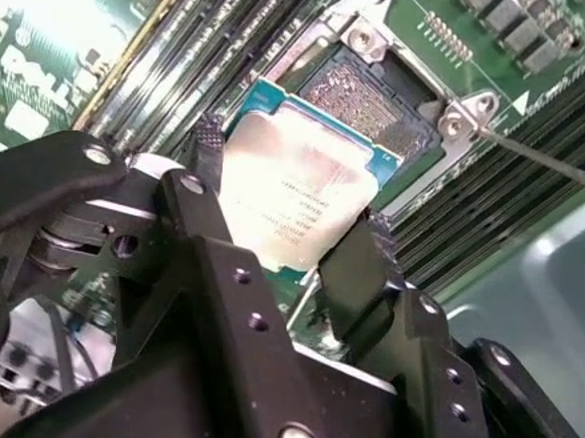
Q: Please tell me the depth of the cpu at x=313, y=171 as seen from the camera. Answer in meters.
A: ~0.141 m
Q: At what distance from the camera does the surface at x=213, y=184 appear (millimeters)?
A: ~120 mm
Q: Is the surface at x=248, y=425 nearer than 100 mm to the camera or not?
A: Yes
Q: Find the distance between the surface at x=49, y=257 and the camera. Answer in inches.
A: ~3.7 in
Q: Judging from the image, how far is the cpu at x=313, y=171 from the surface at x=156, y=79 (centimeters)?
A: ~7.6 cm
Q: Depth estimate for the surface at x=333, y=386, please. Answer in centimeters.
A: ~8.5 cm
